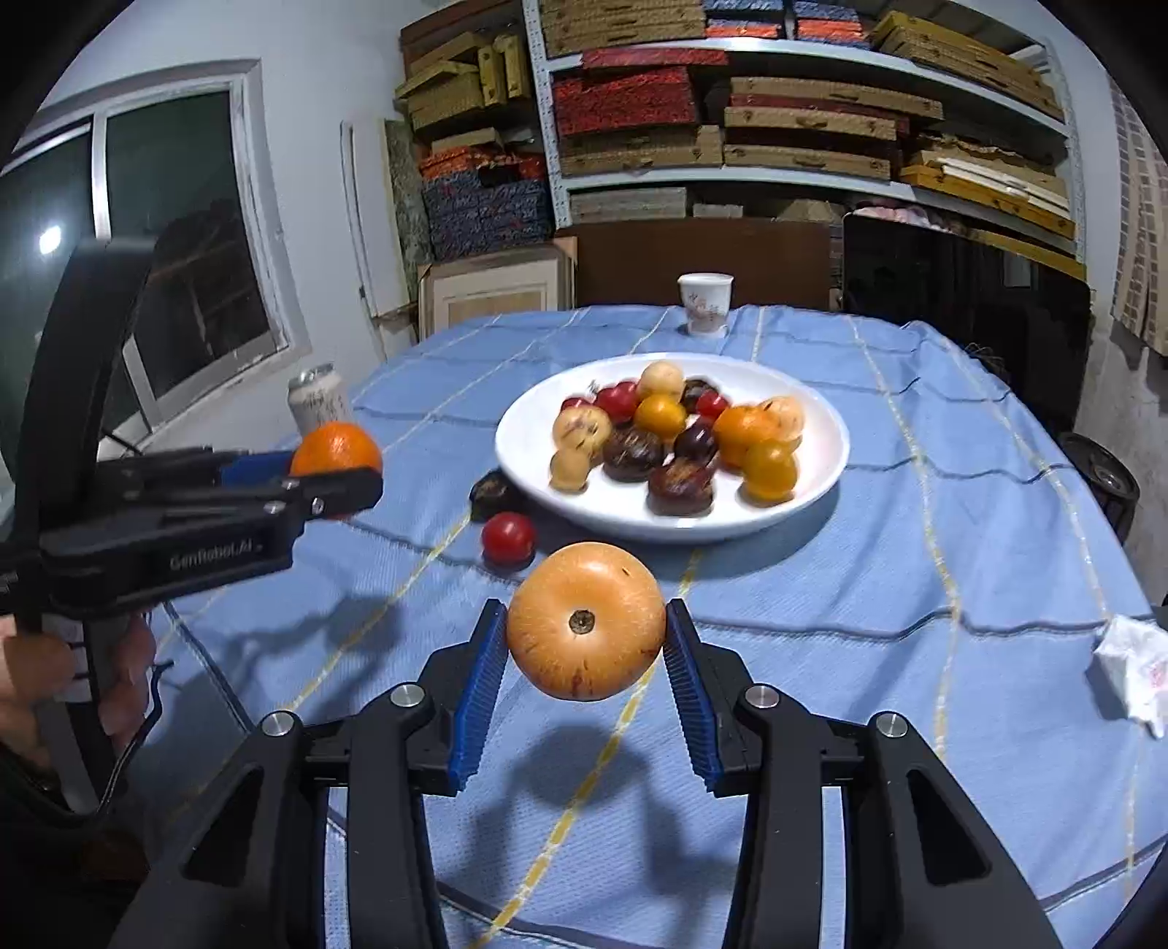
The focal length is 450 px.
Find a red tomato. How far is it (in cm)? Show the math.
Position in the image: (509, 536)
Opposite edges: (481, 539), (535, 539)
Apparent span = 535 - 481 = 54 px
Actual span ≈ 3.1 cm
Depth = focal length × actual span / apparent span = 450 × 3.1 / 54 = 25.8 cm
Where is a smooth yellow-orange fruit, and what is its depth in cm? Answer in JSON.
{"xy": [585, 621], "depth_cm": 11.0}
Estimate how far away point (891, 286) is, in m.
0.972
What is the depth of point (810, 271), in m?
1.114
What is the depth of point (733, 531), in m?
0.228
